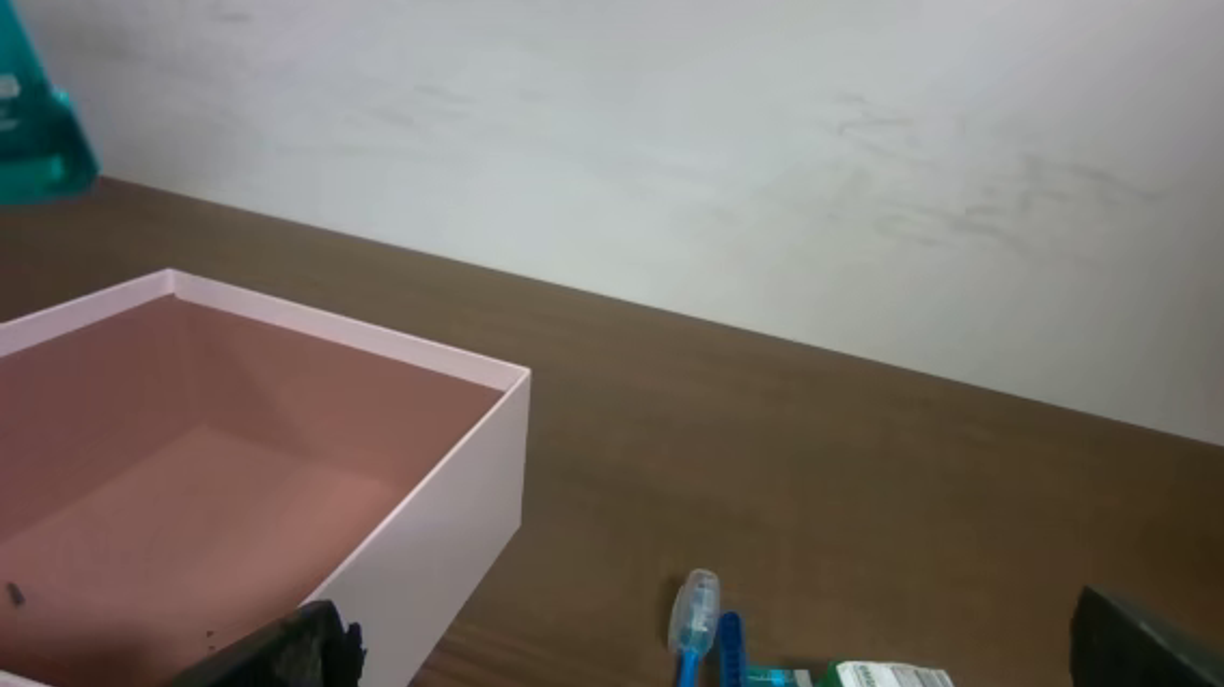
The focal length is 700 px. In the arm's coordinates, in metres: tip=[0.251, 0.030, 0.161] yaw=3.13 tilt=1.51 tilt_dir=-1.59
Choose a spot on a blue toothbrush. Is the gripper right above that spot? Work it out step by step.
Blue toothbrush: pixel (697, 601)
Going straight down, the gripper lands: below the image
Error right in the image: about 0.033 m
Error up in the image: about 0.161 m
Image right, in the arm's axes = (cos(yaw), sin(yaw)) = (cos(3.13), sin(3.13)) = (-1.000, 0.012)
Image up, in the arm's axes = (-sin(yaw), cos(yaw)) = (-0.012, -1.000)
Move = error right * image right + error up * image up = 0.033 * (-1.000, 0.012) + 0.161 * (-0.012, -1.000) = (-0.035, -0.161) m
New position = tip + move = (0.251, 0.030) + (-0.035, -0.161) = (0.216, -0.131) m
Length of the move = sqrt((-0.035)^2 + (-0.161)^2) = 0.165 m
Lined up (within 0.02 m)? 0.165 >= 0.02, so no
